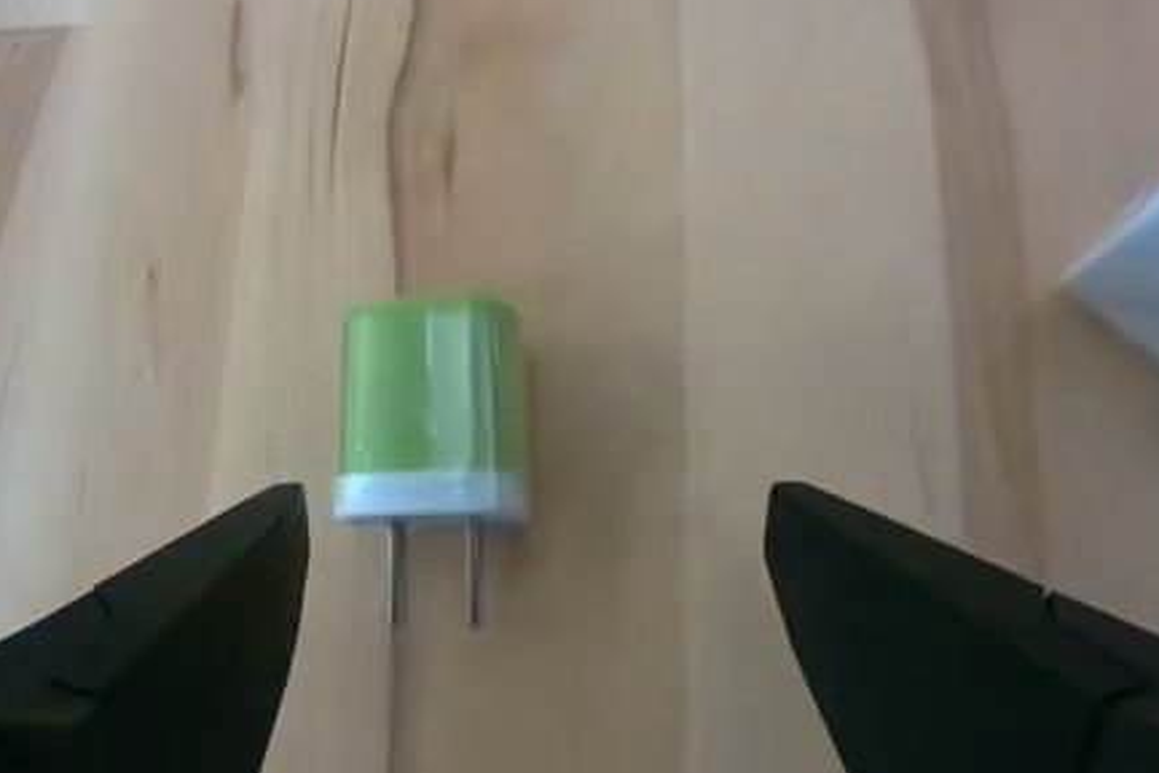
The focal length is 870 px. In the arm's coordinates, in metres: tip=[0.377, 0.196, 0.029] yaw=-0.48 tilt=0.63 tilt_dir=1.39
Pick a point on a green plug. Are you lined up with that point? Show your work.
Green plug: at (435, 422)
Where the gripper would land if it went straight down: (578, 533)
Error right in the image ≈ -0.018 m
Error up in the image ≈ 0.014 m
Image right, in the arm's axes = (cos(yaw), sin(yaw)) = (cos(-0.48), sin(-0.48)) = (0.887, -0.462)
Image up, in the arm's axes = (-sin(yaw), cos(yaw)) = (0.462, 0.887)
Move = error right · image right + error up · image up = -0.018 · (0.887, -0.462) + 0.014 · (0.462, 0.887) = (-0.009, 0.021) m
New position = tip + move = (0.377, 0.196) + (-0.009, 0.021) = (0.368, 0.217) m
Distance to move = √((-0.009)² + 0.021²) = 0.023 m
Lined up (within 0.02 m)? 0.023 ≥ 0.02, so no
